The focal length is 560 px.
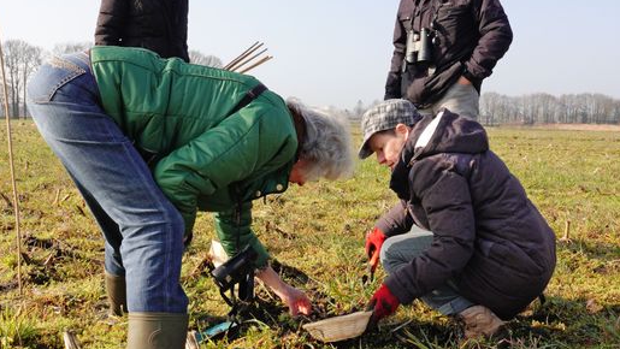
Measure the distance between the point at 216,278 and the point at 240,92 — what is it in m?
0.99

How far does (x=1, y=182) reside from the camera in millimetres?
7876

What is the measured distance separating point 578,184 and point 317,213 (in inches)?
185

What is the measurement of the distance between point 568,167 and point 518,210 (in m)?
9.48

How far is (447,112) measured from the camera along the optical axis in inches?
110

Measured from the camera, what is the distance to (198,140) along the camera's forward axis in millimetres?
2144

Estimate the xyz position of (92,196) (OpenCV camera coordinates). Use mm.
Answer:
(-997, 102, 2522)

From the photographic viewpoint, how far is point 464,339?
2990 mm

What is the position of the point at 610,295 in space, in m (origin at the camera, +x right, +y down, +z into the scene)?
(1.95, 0.79, 3.78)

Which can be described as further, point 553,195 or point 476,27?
point 553,195

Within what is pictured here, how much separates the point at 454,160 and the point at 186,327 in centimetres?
144

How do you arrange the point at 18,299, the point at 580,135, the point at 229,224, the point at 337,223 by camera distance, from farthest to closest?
the point at 580,135 → the point at 337,223 → the point at 18,299 → the point at 229,224

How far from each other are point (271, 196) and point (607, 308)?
15.1 ft

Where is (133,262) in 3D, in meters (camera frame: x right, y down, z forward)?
(-0.66, 0.33, 2.06)

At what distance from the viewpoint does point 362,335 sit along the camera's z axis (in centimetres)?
296

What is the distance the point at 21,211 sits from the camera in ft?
19.7

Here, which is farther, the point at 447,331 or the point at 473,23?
the point at 473,23

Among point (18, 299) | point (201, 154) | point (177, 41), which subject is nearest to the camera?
point (201, 154)

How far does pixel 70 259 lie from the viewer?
425cm

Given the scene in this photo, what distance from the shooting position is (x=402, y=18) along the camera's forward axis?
4.57 metres

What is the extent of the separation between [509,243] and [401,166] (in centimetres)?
65

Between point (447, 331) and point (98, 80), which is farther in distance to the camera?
point (447, 331)

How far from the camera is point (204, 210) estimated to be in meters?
2.68
